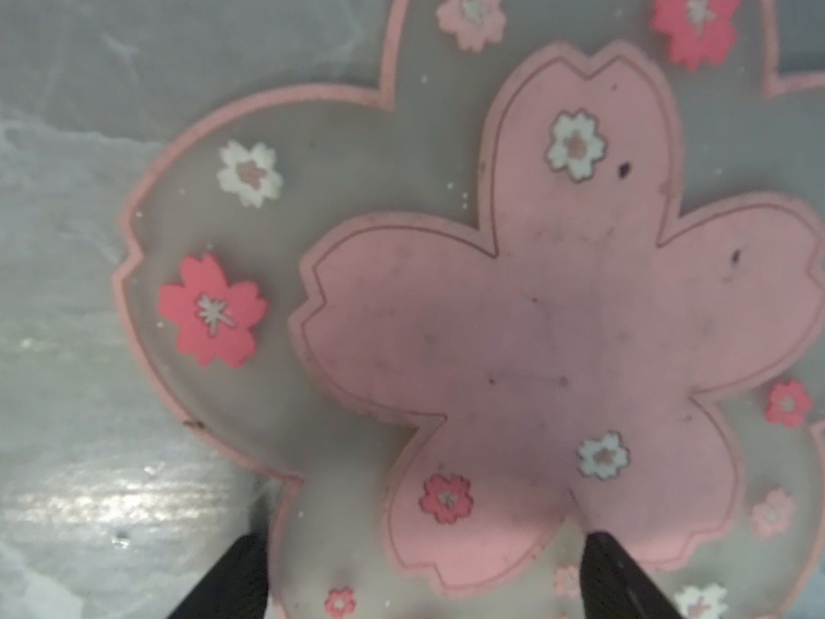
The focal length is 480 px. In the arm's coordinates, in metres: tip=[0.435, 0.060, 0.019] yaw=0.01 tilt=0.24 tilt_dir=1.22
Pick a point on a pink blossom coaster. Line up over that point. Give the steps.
Pink blossom coaster: at (601, 254)
Going straight down, the gripper lands at: (417, 541)
Error right in the image ≈ 0.034 m
Error up in the image ≈ 0.056 m
Image right, in the arm's axes = (cos(yaw), sin(yaw)) = (cos(0.01), sin(0.01)) = (1.000, 0.010)
Image up, in the arm's axes = (-sin(yaw), cos(yaw)) = (-0.010, 1.000)
Move = error right * image right + error up * image up = 0.034 * (1.000, 0.010) + 0.056 * (-0.010, 1.000) = (0.033, 0.056) m
New position = tip + move = (0.435, 0.060) + (0.033, 0.056) = (0.468, 0.116) m
Distance to move = sqrt(0.033^2 + 0.056^2) = 0.065 m
Lined up before moving (within 0.02 m)? 0.065 >= 0.02, so no
